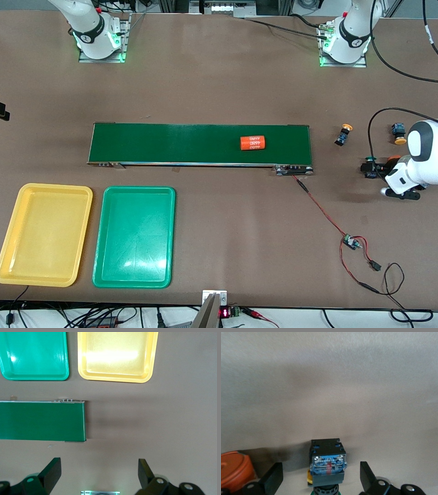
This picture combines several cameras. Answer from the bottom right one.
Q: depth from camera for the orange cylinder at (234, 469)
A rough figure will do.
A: 4 inches.
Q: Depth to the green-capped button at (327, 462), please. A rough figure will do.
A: 5 inches.
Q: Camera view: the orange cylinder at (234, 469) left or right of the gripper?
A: Left.
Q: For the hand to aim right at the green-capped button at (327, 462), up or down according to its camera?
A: Up.
